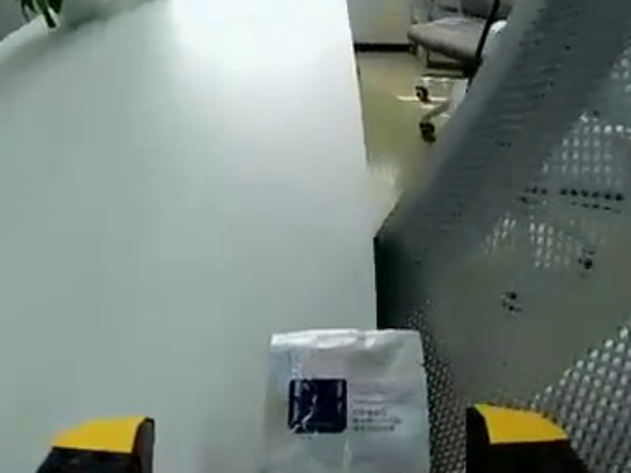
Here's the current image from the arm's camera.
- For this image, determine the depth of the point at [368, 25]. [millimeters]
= 2047
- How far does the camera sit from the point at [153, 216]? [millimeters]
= 222
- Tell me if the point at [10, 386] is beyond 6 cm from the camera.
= Yep
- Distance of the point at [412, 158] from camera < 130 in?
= Yep
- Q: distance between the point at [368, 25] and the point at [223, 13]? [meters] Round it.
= 1.83
